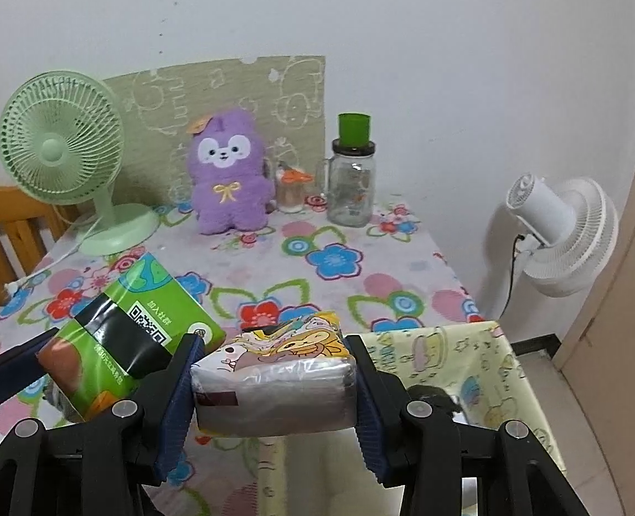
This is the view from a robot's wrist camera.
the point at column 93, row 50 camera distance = 462 mm
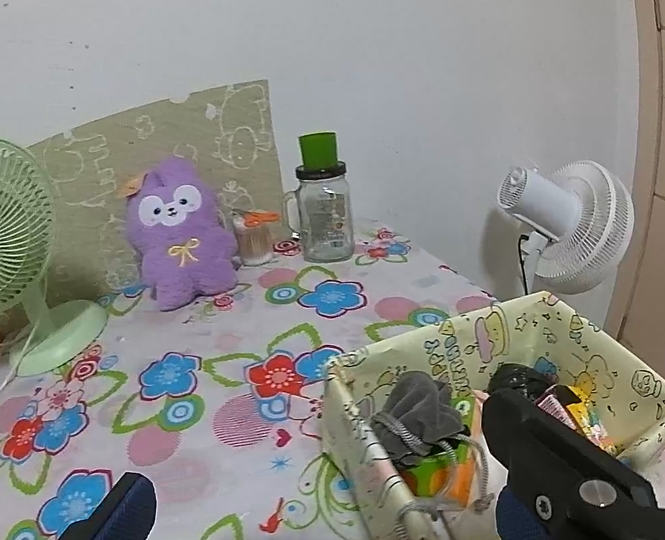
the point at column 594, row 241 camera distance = 662 mm
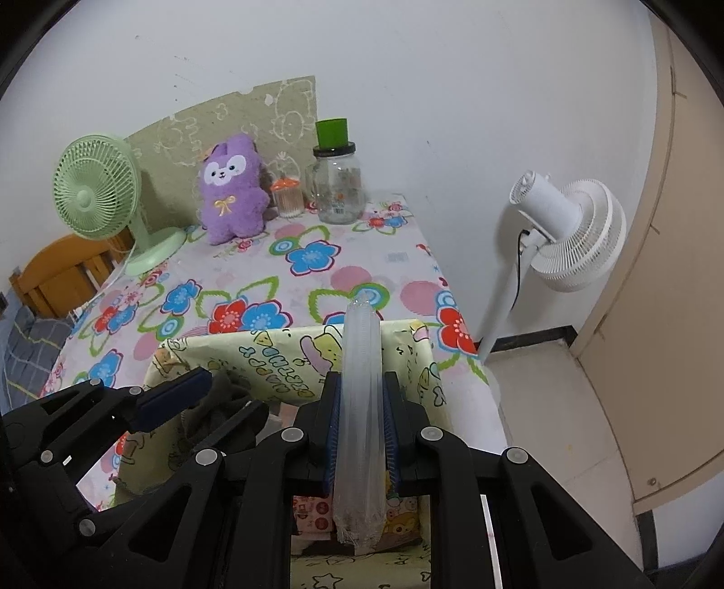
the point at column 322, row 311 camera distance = 327 mm
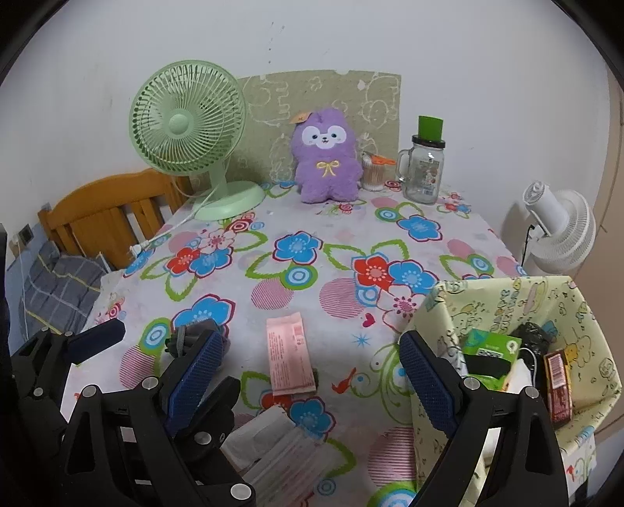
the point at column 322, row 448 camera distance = 158 mm
